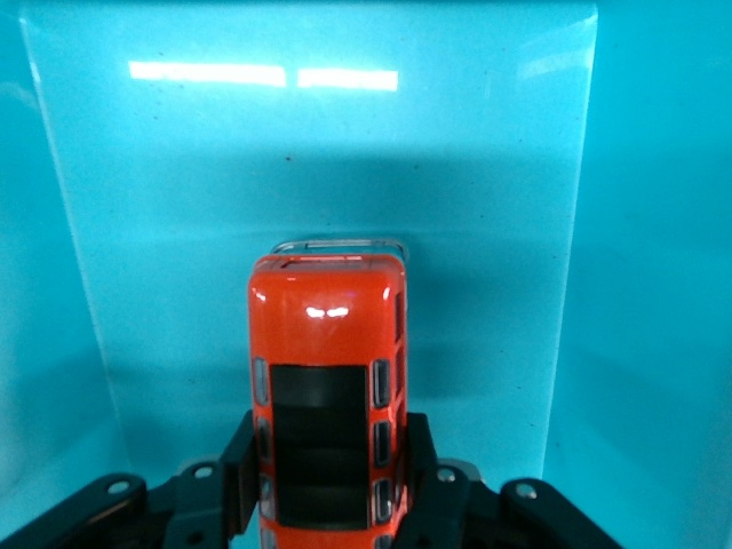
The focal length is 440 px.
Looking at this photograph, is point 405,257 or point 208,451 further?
point 208,451

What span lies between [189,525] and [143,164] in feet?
0.450

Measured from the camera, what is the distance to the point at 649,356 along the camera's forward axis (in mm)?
158

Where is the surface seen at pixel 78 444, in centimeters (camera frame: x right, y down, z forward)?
(-12.0, 7.0, 18.1)

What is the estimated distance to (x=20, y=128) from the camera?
156 millimetres

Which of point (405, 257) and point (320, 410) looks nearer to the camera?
point (320, 410)

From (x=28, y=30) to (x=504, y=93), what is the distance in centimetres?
17.8

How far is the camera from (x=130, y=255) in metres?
0.185

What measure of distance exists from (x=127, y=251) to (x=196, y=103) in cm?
6.7

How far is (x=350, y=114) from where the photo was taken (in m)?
0.174

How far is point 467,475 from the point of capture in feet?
0.415

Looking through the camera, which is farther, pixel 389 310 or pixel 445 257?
pixel 445 257

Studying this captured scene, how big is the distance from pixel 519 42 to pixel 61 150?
18.3 cm

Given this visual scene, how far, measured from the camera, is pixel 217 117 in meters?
0.171

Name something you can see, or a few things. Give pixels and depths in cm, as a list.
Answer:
- bus (328,390): 12.5 cm

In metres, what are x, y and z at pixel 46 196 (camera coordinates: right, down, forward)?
(-0.123, -0.031, 0.167)

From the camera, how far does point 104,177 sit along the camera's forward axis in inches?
6.88

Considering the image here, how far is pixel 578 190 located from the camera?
0.190m
